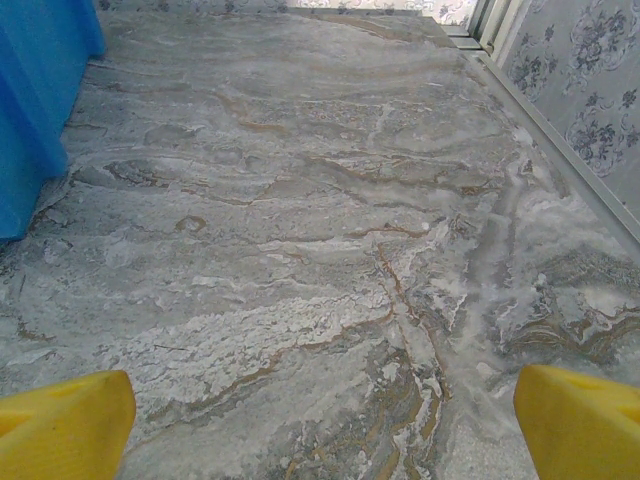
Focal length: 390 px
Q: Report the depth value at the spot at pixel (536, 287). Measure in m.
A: 0.194
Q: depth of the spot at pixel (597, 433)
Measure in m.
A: 0.068
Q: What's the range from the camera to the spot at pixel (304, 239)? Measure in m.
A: 0.200
